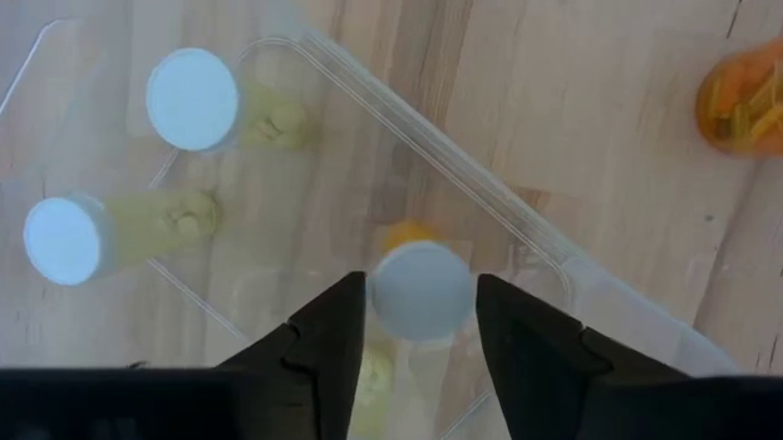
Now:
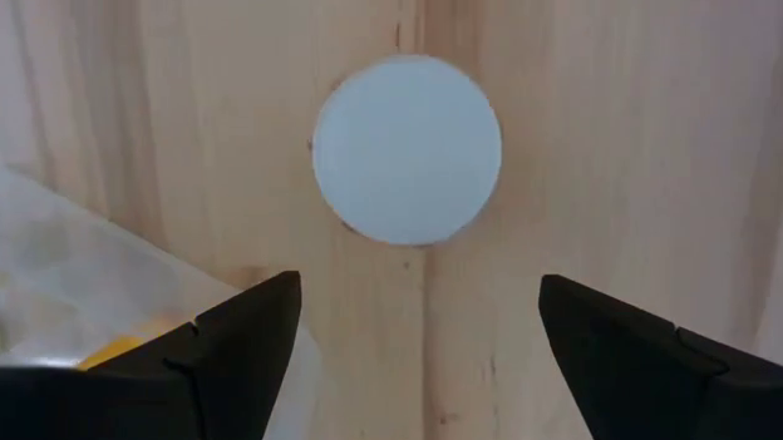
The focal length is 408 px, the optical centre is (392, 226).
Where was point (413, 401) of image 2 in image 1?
hidden
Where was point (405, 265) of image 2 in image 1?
[706, 218]
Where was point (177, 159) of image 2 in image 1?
[487, 57]
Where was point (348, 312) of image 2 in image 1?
[623, 260]
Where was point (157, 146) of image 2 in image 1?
[470, 39]
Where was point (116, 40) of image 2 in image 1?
out of view
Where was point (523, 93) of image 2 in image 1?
out of view
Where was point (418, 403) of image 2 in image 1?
hidden
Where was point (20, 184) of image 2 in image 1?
[302, 55]
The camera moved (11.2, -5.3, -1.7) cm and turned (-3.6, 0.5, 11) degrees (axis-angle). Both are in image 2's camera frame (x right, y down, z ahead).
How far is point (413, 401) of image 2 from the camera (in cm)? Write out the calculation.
Match in image 1: hidden, so can't triangulate
Depth by eye ≈ 19.0 cm
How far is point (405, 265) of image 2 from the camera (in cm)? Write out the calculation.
Match in image 1: (706, 218)
Lens distortion: small
With the camera's turn undone = (706, 218) rotated by (3.6, -0.5, -11) degrees = (693, 133)
Disparity in x = 693 - 405 = 288 px
Pixels from centre = 693 - 392 = 301 px
Depth = (focal length * move right - pixels from centre * move ahead) / disparity = (408 * 11.2 - 301 * (-1.7)) / 288 = (4569.6 - (-511.7)) / 288 = 5081.3 / 288 = 17.6 cm
